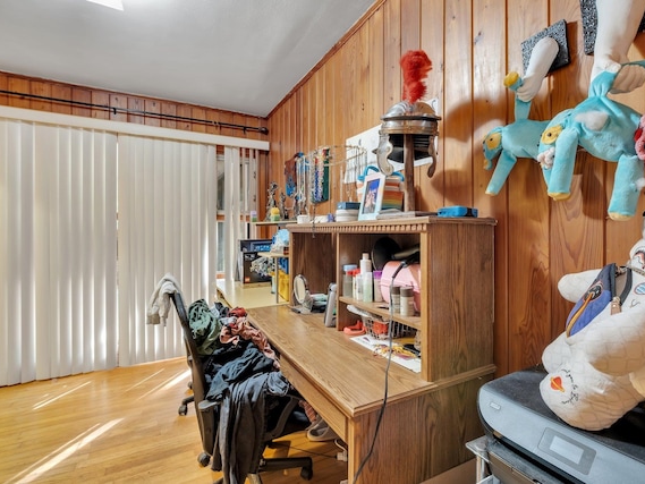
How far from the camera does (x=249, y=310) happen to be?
1832 mm

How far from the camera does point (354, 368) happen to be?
1.03 metres

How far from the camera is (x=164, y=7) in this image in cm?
169

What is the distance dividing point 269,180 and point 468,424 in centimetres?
278

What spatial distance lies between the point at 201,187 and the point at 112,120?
34.8 inches

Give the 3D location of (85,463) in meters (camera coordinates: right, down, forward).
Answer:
(-1.24, 1.16, 1.66)

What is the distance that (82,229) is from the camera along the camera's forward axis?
2.62 meters

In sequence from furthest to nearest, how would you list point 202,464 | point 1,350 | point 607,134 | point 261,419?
1. point 1,350
2. point 202,464
3. point 261,419
4. point 607,134

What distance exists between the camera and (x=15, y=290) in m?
2.45

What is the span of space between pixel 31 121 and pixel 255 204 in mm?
1872

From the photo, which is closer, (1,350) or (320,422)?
(320,422)

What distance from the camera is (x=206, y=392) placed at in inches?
51.3

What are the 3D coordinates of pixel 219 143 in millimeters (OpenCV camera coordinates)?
(-996, -952, 3054)

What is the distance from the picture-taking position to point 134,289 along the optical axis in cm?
280

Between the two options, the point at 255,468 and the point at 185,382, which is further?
the point at 185,382

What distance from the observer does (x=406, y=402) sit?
89 cm

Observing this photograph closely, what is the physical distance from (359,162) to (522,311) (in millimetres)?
1109

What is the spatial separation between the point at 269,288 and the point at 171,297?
1.53m

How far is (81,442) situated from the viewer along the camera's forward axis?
5.96 ft

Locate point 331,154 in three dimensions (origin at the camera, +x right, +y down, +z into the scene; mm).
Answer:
(56, -553, 2008)

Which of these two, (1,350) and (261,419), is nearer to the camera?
(261,419)

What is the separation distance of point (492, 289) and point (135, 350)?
9.73ft

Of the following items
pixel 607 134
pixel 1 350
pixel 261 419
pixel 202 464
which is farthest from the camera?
pixel 1 350
